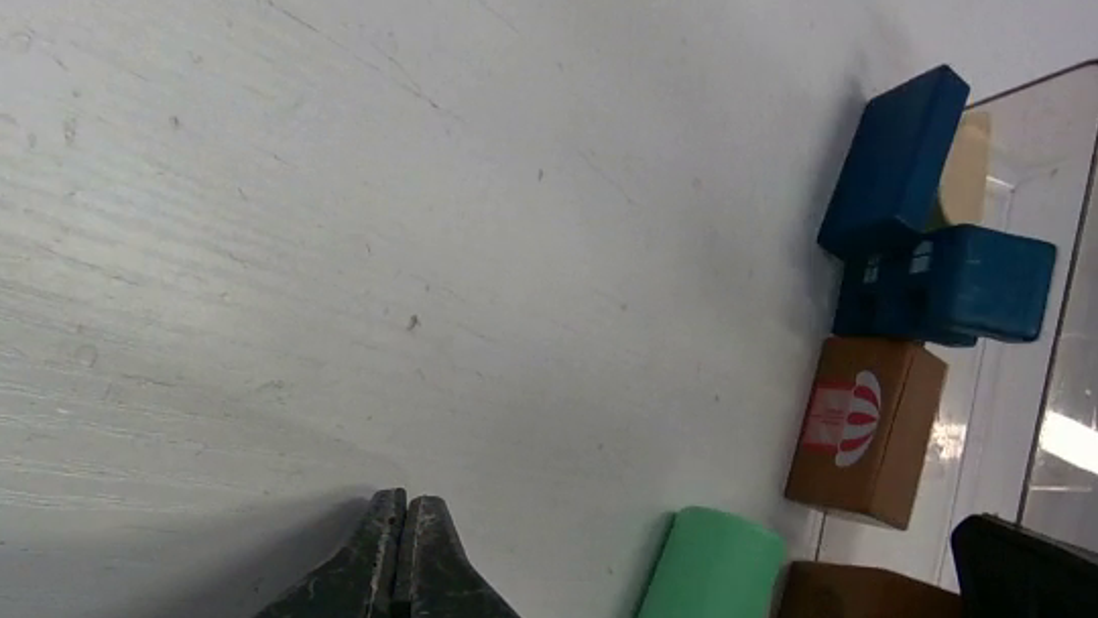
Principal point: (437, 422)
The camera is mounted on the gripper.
**Question:** Give the green cylinder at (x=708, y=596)'s coordinates in the camera frame, in m, with axes x right, y down, z forward.
**Answer:** (0.071, 0.045, 0.208)

